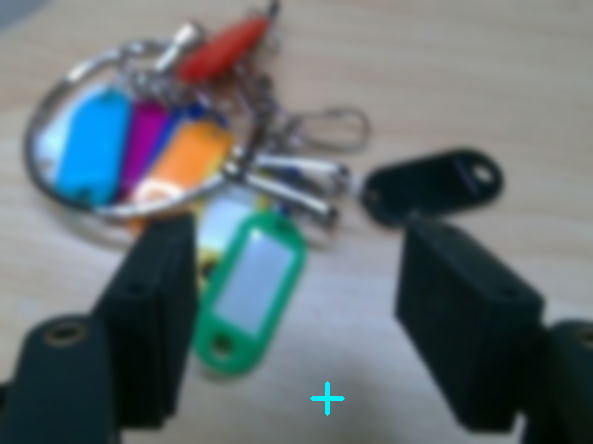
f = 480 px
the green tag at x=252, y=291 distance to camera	5 in.
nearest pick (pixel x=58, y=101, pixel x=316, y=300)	Pixel x=316, y=300.
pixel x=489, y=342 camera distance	3 in.
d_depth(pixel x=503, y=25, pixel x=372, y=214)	2 in.
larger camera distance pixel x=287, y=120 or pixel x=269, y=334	Pixel x=287, y=120.
